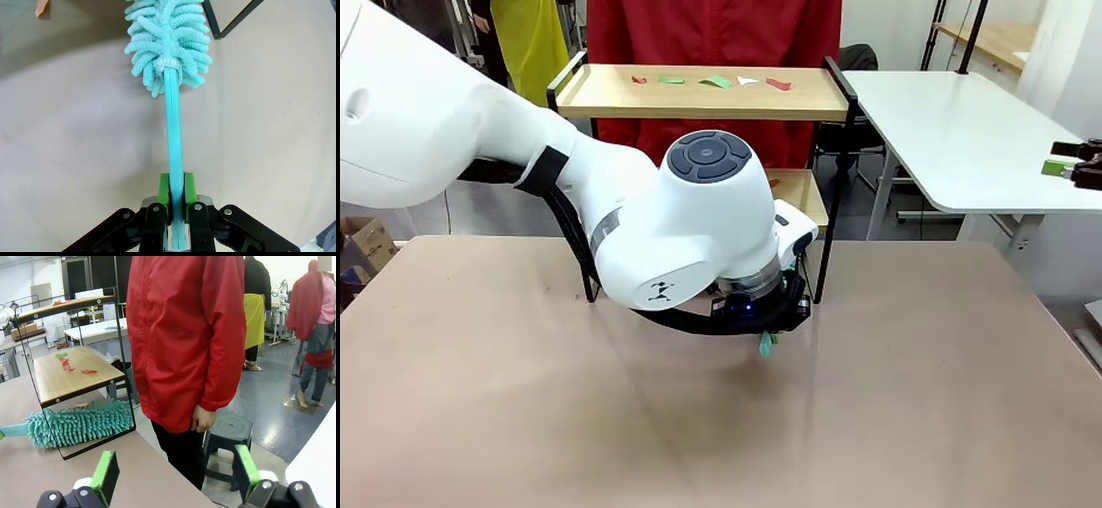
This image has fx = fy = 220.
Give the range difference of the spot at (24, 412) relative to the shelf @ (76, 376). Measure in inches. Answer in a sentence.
The spot at (24, 412) sits deeper in the scene than the shelf @ (76, 376), by 6.0 inches.
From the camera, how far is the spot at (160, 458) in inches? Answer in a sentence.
Relative to the camera, the spot at (160, 458) sits at a depth of 18.7 inches.
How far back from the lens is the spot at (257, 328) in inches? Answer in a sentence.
From where the picture was taken, the spot at (257, 328) is about 99.6 inches away.
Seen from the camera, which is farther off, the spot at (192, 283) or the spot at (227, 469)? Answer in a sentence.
In terms of distance to the camera, between the spot at (192, 283) and the spot at (227, 469) the larger belongs to the spot at (227, 469).
